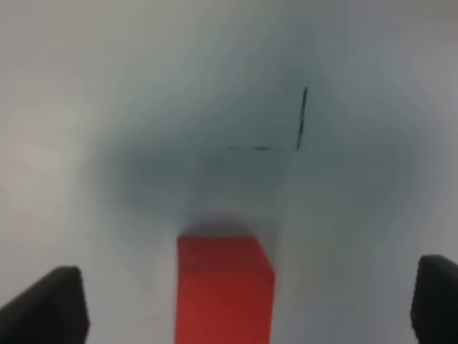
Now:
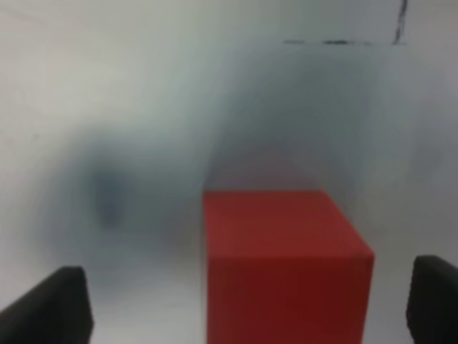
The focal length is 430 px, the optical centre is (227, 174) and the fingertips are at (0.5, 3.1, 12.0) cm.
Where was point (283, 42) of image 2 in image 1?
[228, 148]
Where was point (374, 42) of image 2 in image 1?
[284, 148]
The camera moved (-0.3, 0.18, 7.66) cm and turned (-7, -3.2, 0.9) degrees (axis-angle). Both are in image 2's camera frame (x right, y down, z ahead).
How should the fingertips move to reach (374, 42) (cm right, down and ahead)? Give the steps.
Match in image 1: (284, 148)
Lens distortion: small
Corrected for the turn = (284, 148) rotated by (7, 3.2, -0.9) degrees = (309, 93)
Disparity in x = 309 - 374 = -65 px
Pixels from centre = 309 - 227 = 82 px
Depth = (focal length * move right - pixels from centre * move ahead) / disparity = (430 * (-0.3) - 82 * 7.66) / (-65) = (-129 - 628.12) / (-65) = -757.12 / (-65) = 11.6 cm
Right of the camera = (x - centre x) * depth / focal length = (374 - 227) * 11.6 / 430 = 4.0 cm
Down from the camera = (y - centre y) * depth / focal length = (42 - 174) * 11.6 / 430 = -3.6 cm
Offset = (right, down, depth) - fingertips = (4.0, -3.6, 11.6) - (0.5, 3.1, 12.0) = (3.5, -6.7, -0.4) cm
Between the fingers? no
